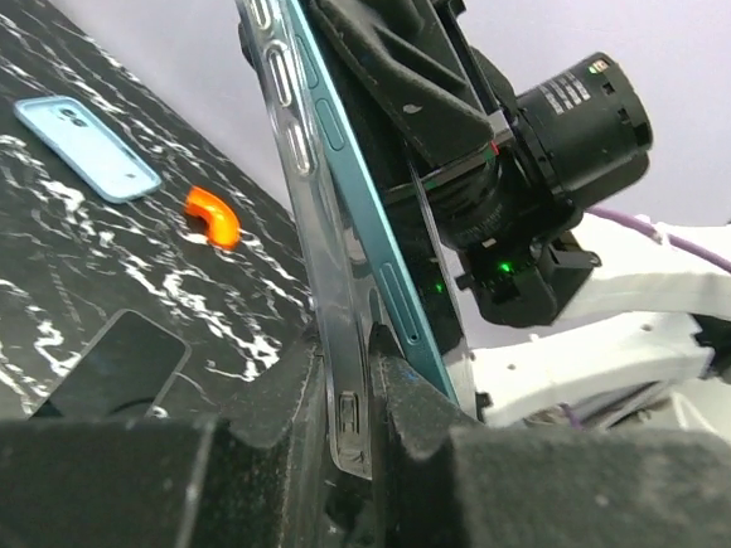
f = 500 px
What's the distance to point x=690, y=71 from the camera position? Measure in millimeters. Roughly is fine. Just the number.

533

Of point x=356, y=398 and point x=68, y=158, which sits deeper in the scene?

point x=68, y=158

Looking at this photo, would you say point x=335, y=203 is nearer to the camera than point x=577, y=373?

Yes.

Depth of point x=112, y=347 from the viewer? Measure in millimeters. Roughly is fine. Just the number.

415

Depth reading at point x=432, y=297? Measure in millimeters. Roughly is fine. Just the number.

151

